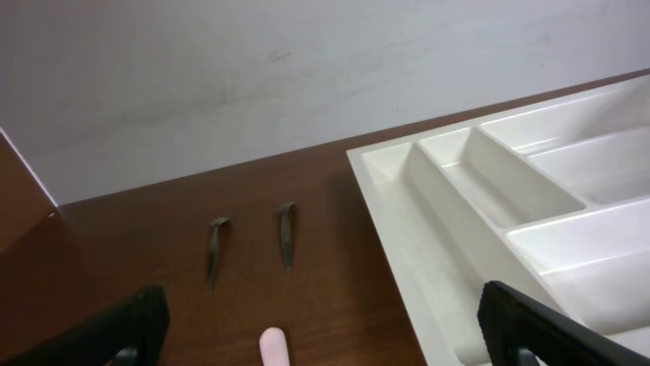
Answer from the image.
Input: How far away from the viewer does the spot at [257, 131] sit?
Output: approximately 62.1 centimetres
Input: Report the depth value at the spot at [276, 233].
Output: approximately 41.9 centimetres
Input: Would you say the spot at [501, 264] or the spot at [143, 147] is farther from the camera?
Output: the spot at [143, 147]
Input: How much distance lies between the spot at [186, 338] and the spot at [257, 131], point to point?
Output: approximately 39.6 centimetres
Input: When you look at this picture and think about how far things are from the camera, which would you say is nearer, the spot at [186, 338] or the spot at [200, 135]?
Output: the spot at [186, 338]
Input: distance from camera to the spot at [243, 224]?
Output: approximately 45.2 centimetres
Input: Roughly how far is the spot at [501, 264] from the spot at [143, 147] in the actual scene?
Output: approximately 61.9 centimetres
